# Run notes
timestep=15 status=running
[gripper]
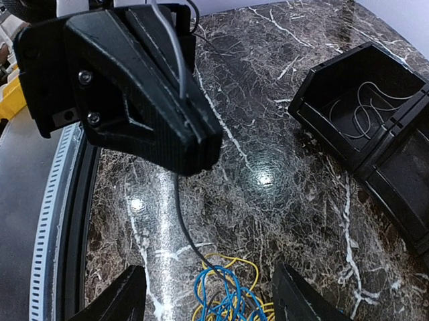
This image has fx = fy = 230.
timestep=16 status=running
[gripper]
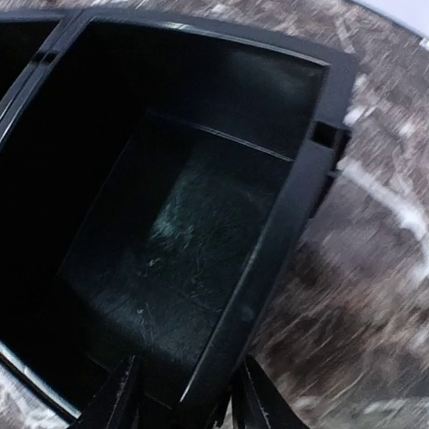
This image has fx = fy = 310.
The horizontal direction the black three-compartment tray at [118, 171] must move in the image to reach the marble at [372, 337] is right.
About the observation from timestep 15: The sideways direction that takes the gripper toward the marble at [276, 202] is right.
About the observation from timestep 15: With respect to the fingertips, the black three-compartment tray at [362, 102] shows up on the right side of the frame.
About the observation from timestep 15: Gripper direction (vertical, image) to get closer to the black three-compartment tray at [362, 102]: up.
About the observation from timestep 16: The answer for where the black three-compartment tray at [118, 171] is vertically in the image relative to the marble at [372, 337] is up.
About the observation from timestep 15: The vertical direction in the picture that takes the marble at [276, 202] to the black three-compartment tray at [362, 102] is up.
